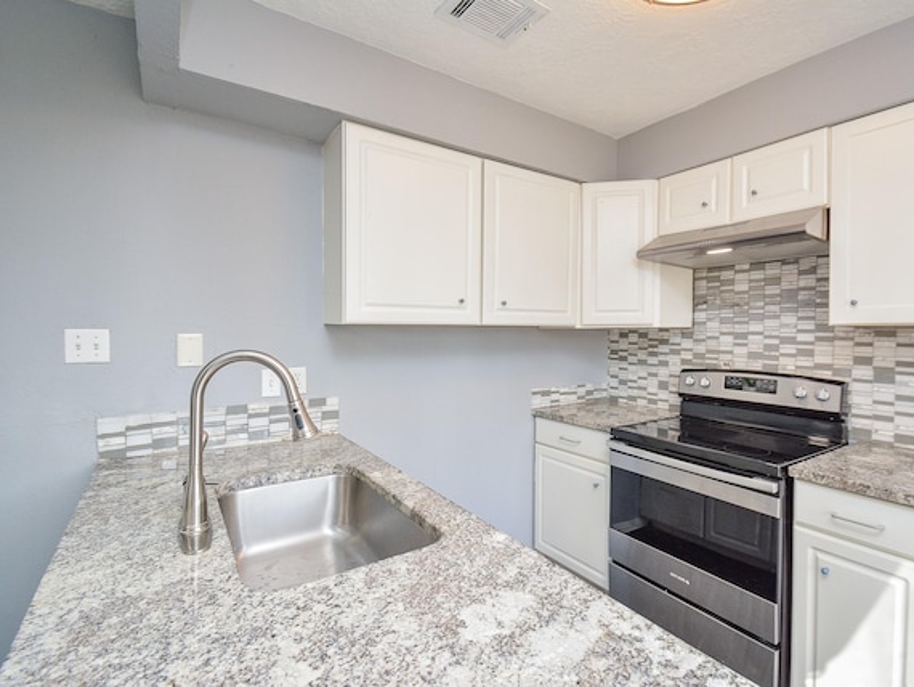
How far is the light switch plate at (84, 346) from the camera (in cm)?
148.4
